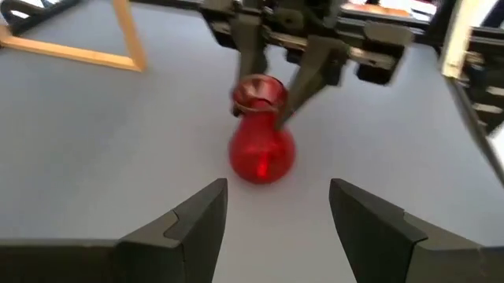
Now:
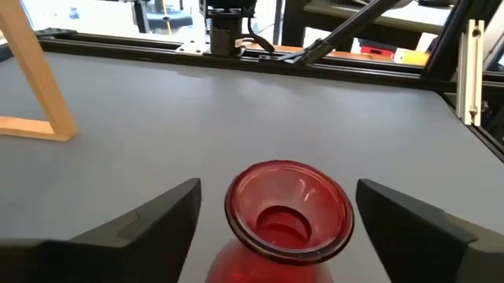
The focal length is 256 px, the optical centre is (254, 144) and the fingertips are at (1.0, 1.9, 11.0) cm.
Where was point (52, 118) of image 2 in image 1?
[134, 55]
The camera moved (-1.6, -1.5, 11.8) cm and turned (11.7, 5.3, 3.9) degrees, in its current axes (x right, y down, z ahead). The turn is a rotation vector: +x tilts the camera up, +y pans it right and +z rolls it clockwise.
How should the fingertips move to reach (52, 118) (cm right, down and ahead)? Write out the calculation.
Match in image 1: (134, 55)
Lens distortion: small
With the camera's turn undone = (134, 55) rotated by (-11.7, -5.3, -3.9) degrees = (106, 117)
Shift in x = 106 - 52 = 54 px
Pixels from centre = 106 - 254 = -148 px
Depth = (focal length * move right - pixels from centre * move ahead) / shift = (256 * (-1.6) - (-148) * 11.8) / 54 = (-409.6 - (-1746.4)) / 54 = 1336.8 / 54 = 24.8 cm
Right of the camera: about -19.9 cm
Down from the camera: about -2.6 cm
From the fingertips = (right, down, depth) - fingertips = (-19.9, -2.6, 24.8) - (1.0, 1.9, 11.0) = (-20.9, -4.5, 13.8) cm
Is that point where the fingertips would close? no
